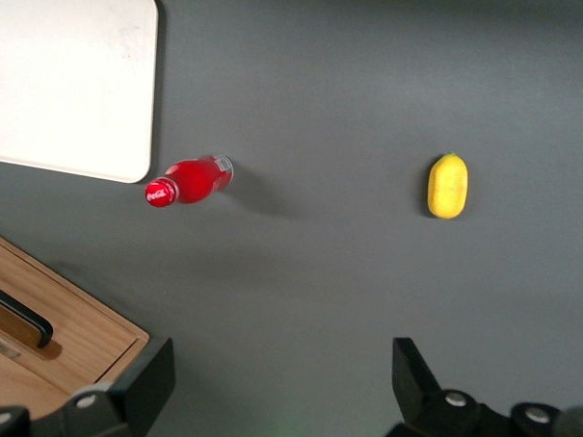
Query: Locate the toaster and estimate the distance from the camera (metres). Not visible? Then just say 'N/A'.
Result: N/A
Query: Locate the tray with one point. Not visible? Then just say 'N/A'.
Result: column 72, row 79
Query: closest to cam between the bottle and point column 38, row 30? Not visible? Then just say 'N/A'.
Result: the bottle
